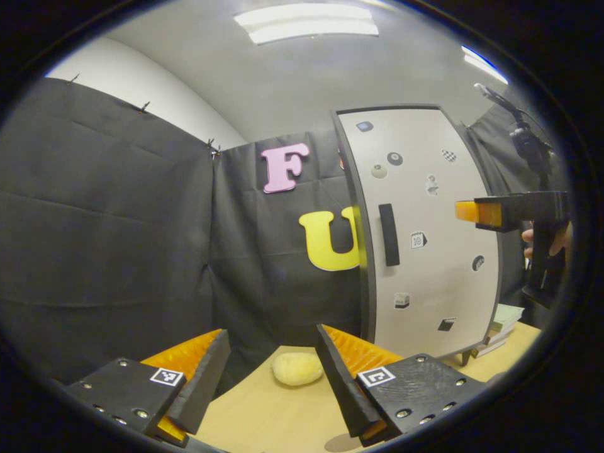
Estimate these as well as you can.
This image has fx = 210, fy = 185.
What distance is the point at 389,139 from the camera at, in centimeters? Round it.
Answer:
about 55 centimeters
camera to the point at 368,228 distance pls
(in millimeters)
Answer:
about 511 millimeters
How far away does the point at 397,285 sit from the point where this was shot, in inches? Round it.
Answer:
about 18 inches
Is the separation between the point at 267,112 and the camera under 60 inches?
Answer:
no
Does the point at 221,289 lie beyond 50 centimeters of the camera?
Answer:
yes
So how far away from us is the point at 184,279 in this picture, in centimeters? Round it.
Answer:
about 84 centimeters
